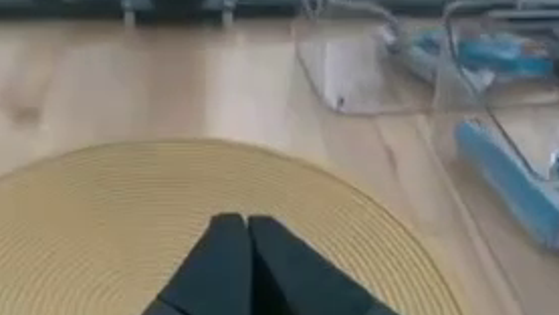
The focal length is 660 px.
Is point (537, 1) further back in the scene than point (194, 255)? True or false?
True.

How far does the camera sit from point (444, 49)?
59.4 cm.

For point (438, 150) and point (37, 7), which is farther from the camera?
Point (37, 7).

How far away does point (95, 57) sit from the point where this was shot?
62.9 cm.

